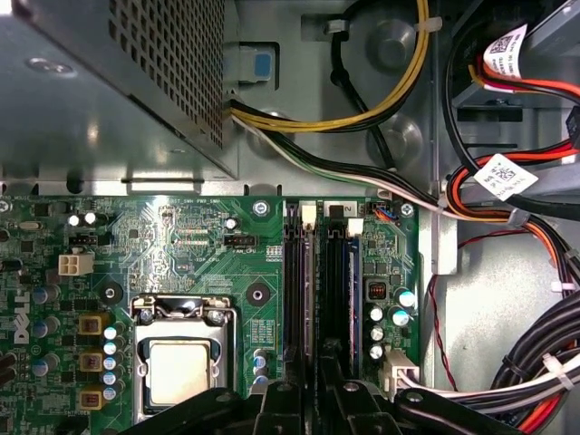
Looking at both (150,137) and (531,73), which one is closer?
(150,137)

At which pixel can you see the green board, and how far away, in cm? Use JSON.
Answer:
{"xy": [199, 246], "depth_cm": 18.1}

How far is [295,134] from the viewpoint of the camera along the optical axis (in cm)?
18.4

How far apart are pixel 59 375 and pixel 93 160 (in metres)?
0.119

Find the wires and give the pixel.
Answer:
[507,362]

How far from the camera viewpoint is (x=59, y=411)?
0.591 feet

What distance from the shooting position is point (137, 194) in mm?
185

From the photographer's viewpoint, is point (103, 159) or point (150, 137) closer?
point (150, 137)

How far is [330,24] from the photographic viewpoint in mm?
186

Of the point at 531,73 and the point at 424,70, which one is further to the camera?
the point at 424,70

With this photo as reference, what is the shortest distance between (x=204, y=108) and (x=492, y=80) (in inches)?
4.05

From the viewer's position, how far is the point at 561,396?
12.4 centimetres

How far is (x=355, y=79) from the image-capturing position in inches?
7.51

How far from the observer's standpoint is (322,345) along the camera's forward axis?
0.158 meters

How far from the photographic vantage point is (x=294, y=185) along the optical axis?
18.8 centimetres

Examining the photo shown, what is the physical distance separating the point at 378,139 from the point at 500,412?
0.425 feet

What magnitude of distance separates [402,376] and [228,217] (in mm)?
108

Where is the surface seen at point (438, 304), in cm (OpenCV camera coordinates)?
(7.9, 4.4, 19.0)

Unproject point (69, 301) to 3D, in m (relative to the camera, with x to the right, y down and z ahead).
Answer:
(-0.111, 0.040, 0.181)
